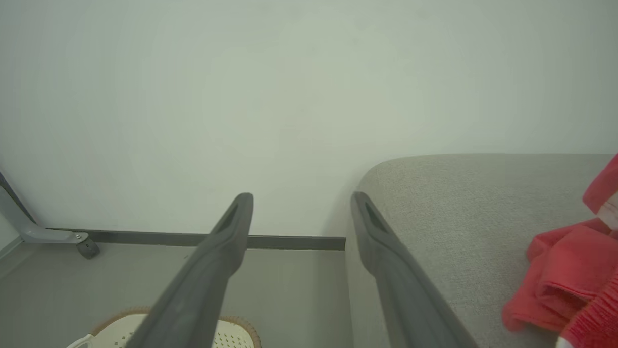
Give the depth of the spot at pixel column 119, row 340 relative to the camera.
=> 39.8 centimeters
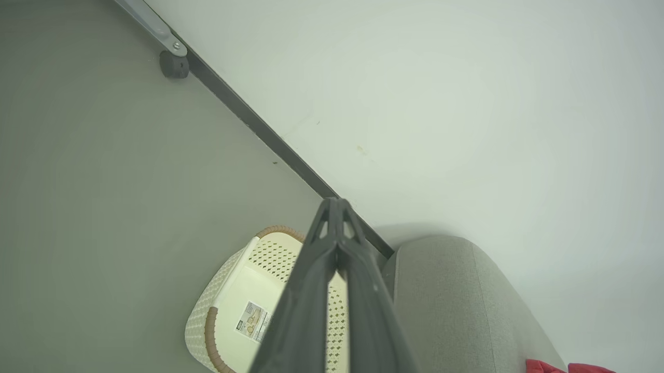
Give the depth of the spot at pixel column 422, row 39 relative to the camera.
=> 45.8 centimeters
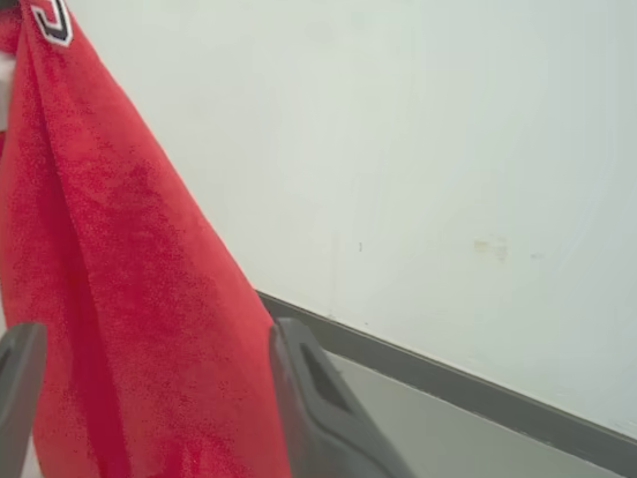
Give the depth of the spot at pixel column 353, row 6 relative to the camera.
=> 57.9 centimeters
